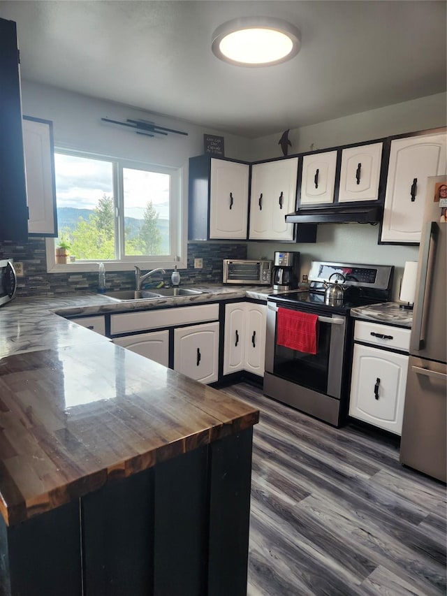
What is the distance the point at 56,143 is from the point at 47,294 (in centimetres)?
114

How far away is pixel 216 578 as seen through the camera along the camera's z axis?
2.92ft

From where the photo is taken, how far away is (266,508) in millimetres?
1892

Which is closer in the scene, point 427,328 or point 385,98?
point 427,328

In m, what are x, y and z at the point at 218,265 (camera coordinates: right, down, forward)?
(-0.06, -0.35, 3.98)

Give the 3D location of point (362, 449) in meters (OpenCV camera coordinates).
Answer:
(0.90, 0.99, 2.46)

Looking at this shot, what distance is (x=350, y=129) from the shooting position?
323cm

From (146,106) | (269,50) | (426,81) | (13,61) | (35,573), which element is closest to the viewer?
(35,573)

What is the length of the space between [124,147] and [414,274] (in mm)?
2489

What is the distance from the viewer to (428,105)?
2766mm

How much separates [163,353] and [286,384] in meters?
1.02

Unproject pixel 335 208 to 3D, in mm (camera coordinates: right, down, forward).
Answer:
(903, -720, 3035)

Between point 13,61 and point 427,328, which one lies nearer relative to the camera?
point 13,61

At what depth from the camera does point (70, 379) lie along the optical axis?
1.11 meters

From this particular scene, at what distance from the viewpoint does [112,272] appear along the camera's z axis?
10.6ft

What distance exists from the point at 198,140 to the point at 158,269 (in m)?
1.37

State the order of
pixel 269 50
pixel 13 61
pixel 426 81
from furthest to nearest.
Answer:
pixel 426 81
pixel 269 50
pixel 13 61

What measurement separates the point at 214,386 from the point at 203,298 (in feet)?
2.75

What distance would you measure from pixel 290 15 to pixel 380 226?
1549 mm

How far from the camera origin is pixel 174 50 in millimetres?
2145

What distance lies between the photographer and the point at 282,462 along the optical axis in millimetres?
2283

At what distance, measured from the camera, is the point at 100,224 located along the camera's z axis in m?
3.18

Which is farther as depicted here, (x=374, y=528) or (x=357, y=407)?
(x=357, y=407)
